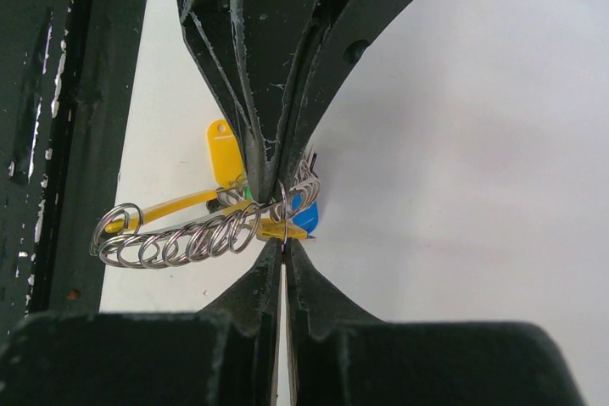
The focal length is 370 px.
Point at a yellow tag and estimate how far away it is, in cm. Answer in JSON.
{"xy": [227, 165], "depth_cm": 25.0}
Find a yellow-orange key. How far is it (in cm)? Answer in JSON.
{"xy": [182, 201], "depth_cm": 23.8}
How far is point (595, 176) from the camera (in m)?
0.381
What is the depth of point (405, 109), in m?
0.305
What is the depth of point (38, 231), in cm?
22.9
